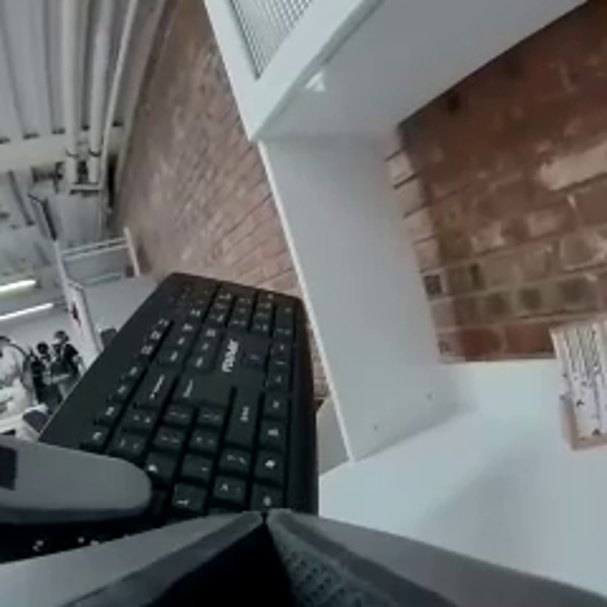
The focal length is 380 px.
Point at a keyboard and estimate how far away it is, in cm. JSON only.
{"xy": [198, 393], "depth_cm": 23.8}
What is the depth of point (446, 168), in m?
0.61
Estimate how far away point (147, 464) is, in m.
0.18
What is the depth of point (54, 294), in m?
3.94
